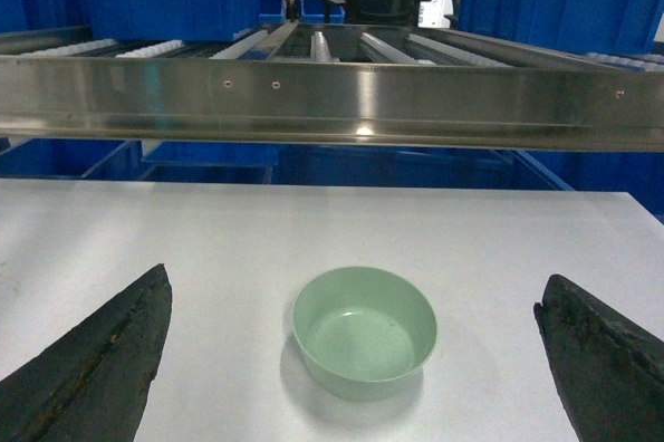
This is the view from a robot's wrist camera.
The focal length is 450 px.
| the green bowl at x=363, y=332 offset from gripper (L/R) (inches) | right by 1.2 |
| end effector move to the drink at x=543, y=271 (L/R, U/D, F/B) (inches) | no drink in this image |
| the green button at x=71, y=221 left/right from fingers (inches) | no green button in view |
